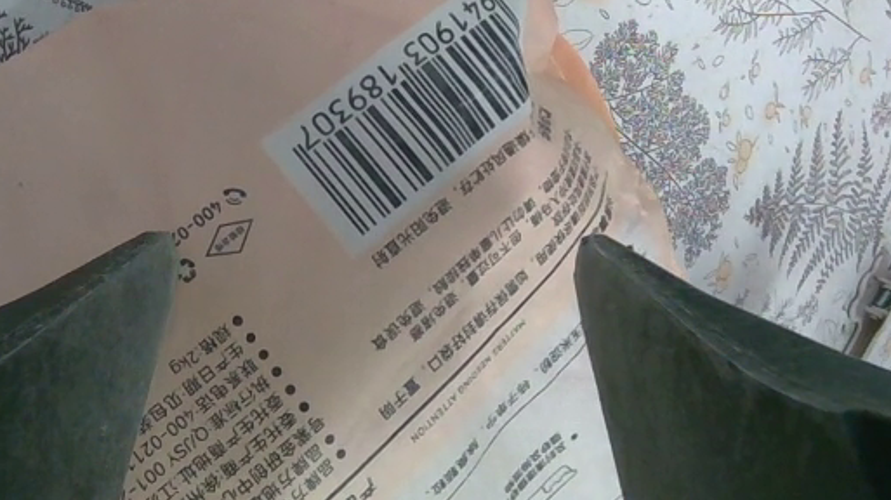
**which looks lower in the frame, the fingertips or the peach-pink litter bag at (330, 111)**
The fingertips

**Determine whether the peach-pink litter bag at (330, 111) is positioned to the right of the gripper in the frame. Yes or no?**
No

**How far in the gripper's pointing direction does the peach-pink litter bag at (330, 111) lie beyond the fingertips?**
Roughly 34 millimetres

